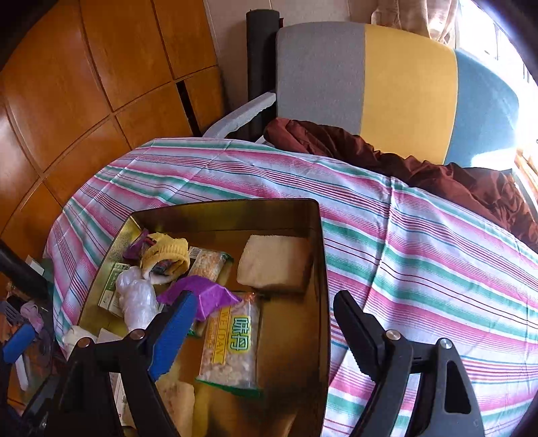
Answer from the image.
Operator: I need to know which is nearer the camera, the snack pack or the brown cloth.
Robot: the snack pack
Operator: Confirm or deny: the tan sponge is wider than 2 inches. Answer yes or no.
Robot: yes
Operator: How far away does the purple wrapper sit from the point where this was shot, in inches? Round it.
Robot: 6 inches
